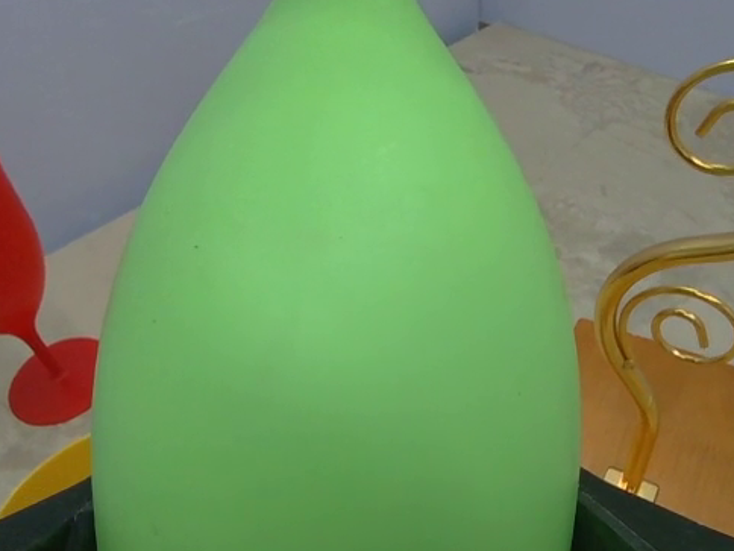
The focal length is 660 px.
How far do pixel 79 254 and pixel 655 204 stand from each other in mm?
464

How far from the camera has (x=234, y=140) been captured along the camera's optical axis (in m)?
0.077

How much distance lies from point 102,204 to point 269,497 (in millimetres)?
575

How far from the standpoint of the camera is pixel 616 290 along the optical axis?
0.239 metres

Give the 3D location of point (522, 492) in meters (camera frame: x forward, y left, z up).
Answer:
(0.077, -0.018, -0.026)

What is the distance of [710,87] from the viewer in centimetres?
62.2

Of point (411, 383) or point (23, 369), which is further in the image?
point (23, 369)

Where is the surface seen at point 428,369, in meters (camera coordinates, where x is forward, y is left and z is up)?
(0.070, -0.006, -0.010)

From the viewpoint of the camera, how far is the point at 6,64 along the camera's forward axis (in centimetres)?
49.2

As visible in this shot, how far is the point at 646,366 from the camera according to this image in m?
0.378

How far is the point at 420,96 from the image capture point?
0.260 ft

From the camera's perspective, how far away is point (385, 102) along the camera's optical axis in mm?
77

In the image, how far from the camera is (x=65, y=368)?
1.462 feet

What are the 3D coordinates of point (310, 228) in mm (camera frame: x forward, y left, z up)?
(70, 6, 5)

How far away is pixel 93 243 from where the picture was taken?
1.816ft

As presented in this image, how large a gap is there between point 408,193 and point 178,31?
1.819 ft

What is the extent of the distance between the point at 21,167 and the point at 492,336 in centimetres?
55.2

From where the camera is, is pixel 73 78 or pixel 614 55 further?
pixel 614 55

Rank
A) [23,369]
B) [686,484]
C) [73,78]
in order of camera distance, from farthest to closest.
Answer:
[73,78] → [23,369] → [686,484]

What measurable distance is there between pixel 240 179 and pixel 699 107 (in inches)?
24.96

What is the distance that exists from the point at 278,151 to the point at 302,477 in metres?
0.036

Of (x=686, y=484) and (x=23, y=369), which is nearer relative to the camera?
(x=686, y=484)

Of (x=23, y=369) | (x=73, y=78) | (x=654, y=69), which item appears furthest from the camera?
(x=654, y=69)
